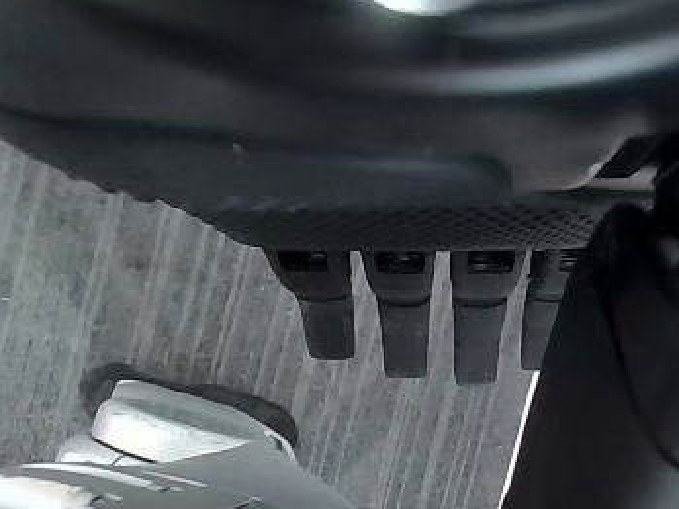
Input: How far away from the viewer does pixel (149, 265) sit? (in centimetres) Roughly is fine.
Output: The camera is 57 centimetres from pixel (149, 265).
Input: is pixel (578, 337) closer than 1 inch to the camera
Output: No.
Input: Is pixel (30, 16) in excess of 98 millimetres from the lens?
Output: No.
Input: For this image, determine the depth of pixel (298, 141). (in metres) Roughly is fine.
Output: Pixel (298, 141) sits about 0.06 metres away.
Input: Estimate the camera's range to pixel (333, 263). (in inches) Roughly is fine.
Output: Close to 5 inches.
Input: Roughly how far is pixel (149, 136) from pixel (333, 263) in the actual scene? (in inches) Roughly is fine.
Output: It comes to 3 inches.
